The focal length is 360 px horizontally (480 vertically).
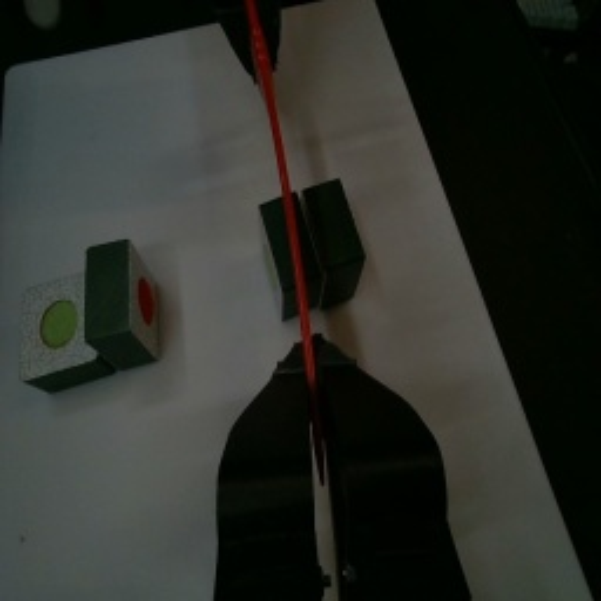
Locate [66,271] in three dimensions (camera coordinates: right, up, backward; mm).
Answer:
(-135, 16, -208)

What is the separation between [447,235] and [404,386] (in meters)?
0.074

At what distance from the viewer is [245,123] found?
0.781 feet

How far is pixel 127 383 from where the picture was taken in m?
0.187

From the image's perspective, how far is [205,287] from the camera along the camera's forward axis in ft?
0.665

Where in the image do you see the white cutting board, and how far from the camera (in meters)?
(468, 285), 0.202 meters

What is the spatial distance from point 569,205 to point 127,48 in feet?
0.995

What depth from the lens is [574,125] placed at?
8.91 inches

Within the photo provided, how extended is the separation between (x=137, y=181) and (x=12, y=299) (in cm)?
8.5

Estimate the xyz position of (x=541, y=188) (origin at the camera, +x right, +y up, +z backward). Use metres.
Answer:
(0.147, 0.054, -0.219)

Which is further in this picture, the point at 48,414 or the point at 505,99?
the point at 505,99

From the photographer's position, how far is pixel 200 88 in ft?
0.809

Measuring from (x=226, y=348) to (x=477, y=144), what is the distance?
185 millimetres

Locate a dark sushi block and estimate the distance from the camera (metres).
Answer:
[311, 242], 0.167 metres

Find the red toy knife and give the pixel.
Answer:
(275, 144)

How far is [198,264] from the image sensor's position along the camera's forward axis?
0.207m

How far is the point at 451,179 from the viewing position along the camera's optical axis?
22.5cm

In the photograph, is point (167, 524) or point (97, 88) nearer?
point (167, 524)

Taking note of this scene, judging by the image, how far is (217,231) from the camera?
21.4 centimetres
